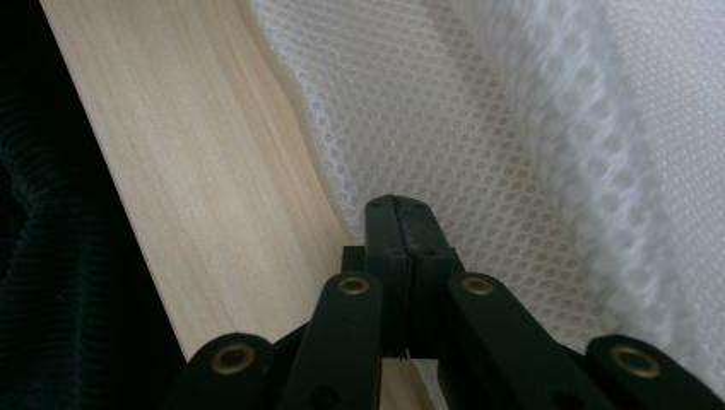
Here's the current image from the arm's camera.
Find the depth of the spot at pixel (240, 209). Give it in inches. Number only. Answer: 4.5
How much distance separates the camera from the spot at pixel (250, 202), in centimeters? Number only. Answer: 11.4
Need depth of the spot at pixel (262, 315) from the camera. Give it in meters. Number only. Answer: 0.108
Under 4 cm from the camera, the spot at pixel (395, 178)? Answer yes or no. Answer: No.
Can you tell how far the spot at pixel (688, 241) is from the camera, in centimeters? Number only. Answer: 11.6
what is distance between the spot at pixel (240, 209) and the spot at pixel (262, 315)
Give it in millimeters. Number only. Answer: 32
